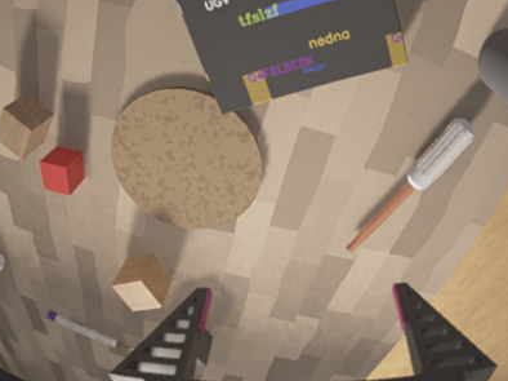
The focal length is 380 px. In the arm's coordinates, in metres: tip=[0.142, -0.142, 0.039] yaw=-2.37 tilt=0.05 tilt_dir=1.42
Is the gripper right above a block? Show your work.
Block: at (142, 283)
Going straight down, the gripper lands at: (305, 176)
Offset right in the image ~ -0.113 m
Offset up in the image ~ -0.069 m
Image right, in the arm's axes = (cos(yaw), sin(yaw)) = (cos(-2.37), sin(-2.37)) = (-0.717, -0.697)
Image up, in the arm's axes = (-sin(yaw), cos(yaw)) = (0.697, -0.717)
Move = offset right * image right + offset up * image up = -0.113 * (-0.717, -0.697) + (-0.069) * (0.697, -0.717) = (0.033, 0.128) m
Goal = tip + move = (0.142, -0.142) + (0.033, 0.128) = (0.175, -0.014) m
Length of the move = sqrt(0.033**2 + 0.128**2) = 0.132 m
Lined up (within 0.02 m)? 0.132 >= 0.02, so no
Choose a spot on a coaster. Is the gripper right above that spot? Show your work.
Coaster: at (186, 158)
Going straight down, the gripper lands at: (305, 176)
Offset right in the image ~ -0.070 m
Offset up in the image ~ 0.015 m
Image right, in the arm's axes = (cos(yaw), sin(yaw)) = (cos(-2.37), sin(-2.37)) = (-0.717, -0.697)
Image up, in the arm's axes = (-sin(yaw), cos(yaw)) = (0.697, -0.717)
Move = offset right * image right + offset up * image up = -0.070 * (-0.717, -0.697) + 0.015 * (0.697, -0.717) = (0.061, 0.038) m
Goal = tip + move = (0.142, -0.142) + (0.061, 0.038) = (0.203, -0.104) m
Length of the move = sqrt(0.061**2 + 0.038**2) = 0.072 m
Lined up (within 0.02 m)? 0.072 >= 0.02, so no
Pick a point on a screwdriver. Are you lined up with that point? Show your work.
Screwdriver: at (423, 172)
Going straight down, the gripper lands at: (305, 176)
Offset right in the image ~ 0.066 m
Offset up in the image ~ 0.011 m
Image right, in the arm's axes = (cos(yaw), sin(yaw)) = (cos(-2.37), sin(-2.37)) = (-0.717, -0.697)
Image up, in the arm's axes = (-sin(yaw), cos(yaw)) = (0.697, -0.717)
Move = offset right * image right + offset up * image up = 0.066 * (-0.717, -0.697) + 0.011 * (0.697, -0.717) = (-0.040, -0.054) m
Goal = tip + move = (0.142, -0.142) + (-0.040, -0.054) = (0.102, -0.196) m
Length of the move = sqrt((-0.040)**2 + (-0.054)**2) = 0.067 m
Lined up (within 0.02 m)? 0.067 >= 0.02, so no
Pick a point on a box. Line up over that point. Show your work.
Box: at (295, 22)
Going straight down, the gripper lands at: (305, 176)
Offset right in the image ~ -0.003 m
Offset up in the image ~ 0.093 m
Image right, in the arm's axes = (cos(yaw), sin(yaw)) = (cos(-2.37), sin(-2.37)) = (-0.717, -0.697)
Image up, in the arm's axes = (-sin(yaw), cos(yaw)) = (0.697, -0.717)
Move = offset right * image right + offset up * image up = -0.003 * (-0.717, -0.697) + 0.093 * (0.697, -0.717) = (0.067, -0.065) m
Goal = tip + move = (0.142, -0.142) + (0.067, -0.065) = (0.209, -0.207) m
Length of the move = sqrt(0.067**2 + (-0.065)**2) = 0.093 m
Already lined up (within 0.02 m)? 0.093 >= 0.02, so no
